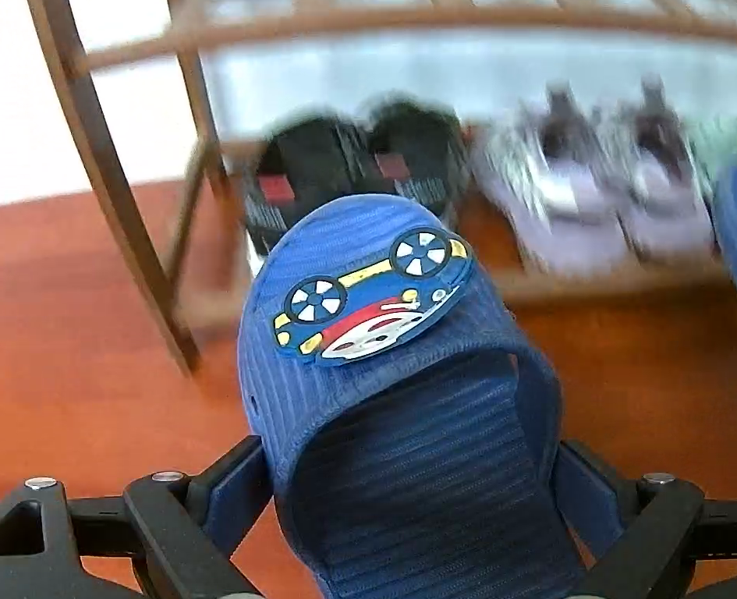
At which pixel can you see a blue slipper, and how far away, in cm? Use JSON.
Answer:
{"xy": [397, 367], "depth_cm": 12.3}

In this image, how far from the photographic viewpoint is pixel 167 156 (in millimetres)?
566

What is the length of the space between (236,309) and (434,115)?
19.4 cm

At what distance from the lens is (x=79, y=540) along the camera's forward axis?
85mm

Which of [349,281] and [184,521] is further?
[349,281]

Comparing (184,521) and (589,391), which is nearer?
(184,521)

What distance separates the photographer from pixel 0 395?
16.61 inches

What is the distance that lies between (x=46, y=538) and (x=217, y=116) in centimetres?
51.4

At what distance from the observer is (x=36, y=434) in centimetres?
39.6

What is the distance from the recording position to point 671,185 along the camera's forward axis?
372 millimetres

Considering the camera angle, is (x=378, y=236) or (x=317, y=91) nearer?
(x=378, y=236)

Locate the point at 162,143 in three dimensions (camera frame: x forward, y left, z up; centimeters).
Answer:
(55.4, 21.0, 15.6)

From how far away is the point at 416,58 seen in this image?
1.626 feet

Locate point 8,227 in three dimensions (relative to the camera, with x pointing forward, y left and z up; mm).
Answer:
(571, 408, 81)

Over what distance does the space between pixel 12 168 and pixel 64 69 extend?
0.420m

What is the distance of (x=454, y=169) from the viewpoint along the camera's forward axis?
1.254 feet

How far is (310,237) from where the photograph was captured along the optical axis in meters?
0.161

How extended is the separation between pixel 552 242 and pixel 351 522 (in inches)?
11.74
